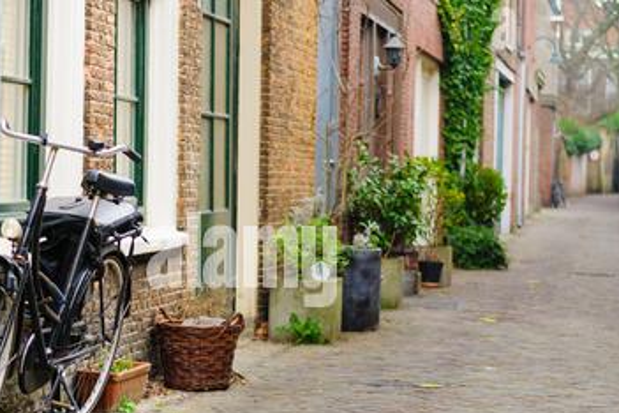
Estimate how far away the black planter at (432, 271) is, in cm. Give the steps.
Opposite edges: (430, 260), (430, 285)
Actual size ~ 29.9 cm
Apparent size = 285 - 260 = 25 px
Focal length ~ 1440 px
Distance = focal length * actual size / apparent size = 1440 * 29.9 / 25 = 1722.2 cm
